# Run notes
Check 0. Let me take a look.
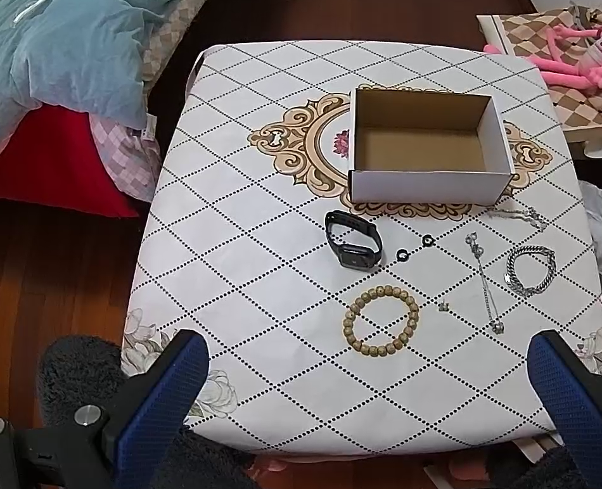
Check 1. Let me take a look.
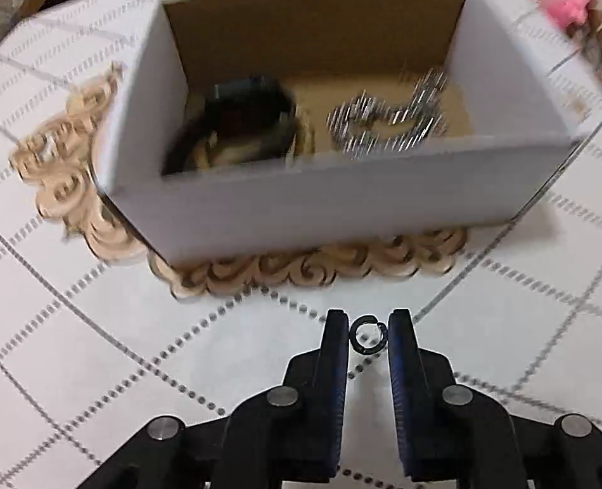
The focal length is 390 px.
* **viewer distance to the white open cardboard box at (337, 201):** 14 centimetres
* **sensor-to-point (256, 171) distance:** 12 centimetres
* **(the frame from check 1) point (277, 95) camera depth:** 19 centimetres
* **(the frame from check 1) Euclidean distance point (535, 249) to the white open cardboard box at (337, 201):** 11 centimetres
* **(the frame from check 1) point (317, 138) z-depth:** 20 centimetres
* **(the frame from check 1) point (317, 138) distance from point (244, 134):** 4 centimetres
